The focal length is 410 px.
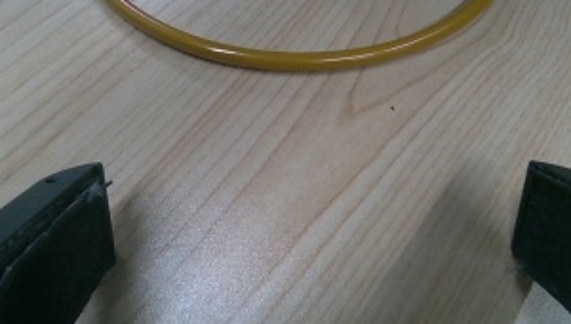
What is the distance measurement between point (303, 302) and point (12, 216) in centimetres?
5.9

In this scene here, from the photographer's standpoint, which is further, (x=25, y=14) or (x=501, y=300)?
(x=25, y=14)

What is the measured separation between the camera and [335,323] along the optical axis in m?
0.09

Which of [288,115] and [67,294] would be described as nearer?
[67,294]

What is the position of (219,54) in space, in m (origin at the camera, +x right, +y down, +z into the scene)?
(-0.019, -0.031, 0.116)

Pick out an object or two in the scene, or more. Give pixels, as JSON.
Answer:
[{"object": "ring", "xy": [294, 56]}]

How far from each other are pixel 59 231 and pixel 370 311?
0.211 feet

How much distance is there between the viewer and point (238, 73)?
0.387 feet

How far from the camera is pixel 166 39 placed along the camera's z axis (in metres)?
0.12

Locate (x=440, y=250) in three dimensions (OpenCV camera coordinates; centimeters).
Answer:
(3.6, 2.0, 9.7)

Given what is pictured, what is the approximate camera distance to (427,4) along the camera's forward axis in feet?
0.43

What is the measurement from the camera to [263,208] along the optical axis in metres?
0.10

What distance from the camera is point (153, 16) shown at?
126mm

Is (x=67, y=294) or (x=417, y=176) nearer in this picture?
(x=67, y=294)

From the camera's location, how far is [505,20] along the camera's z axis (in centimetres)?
12.9

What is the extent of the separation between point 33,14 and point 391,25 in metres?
0.11

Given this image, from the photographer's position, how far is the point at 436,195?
0.338 ft
